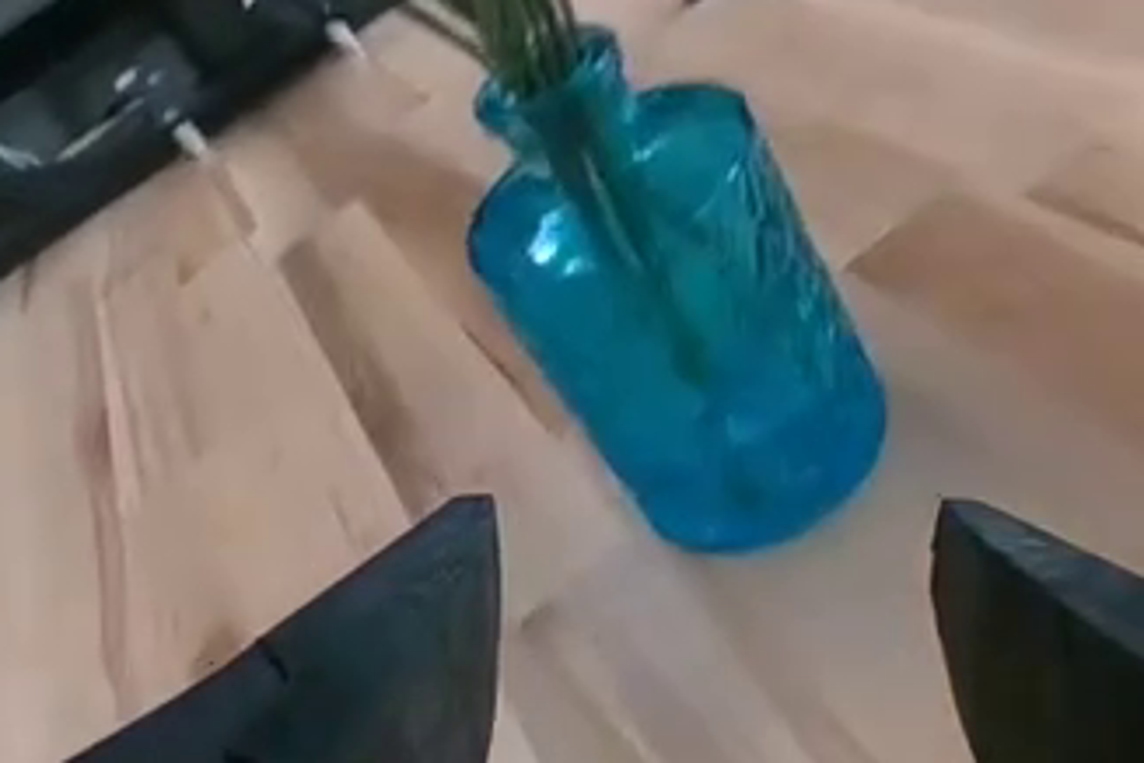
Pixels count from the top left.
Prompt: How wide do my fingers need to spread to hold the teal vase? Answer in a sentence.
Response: The true width of the teal vase is 5.8 cm.

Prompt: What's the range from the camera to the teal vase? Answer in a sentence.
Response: From the lens, the teal vase is about 20.6 cm away.

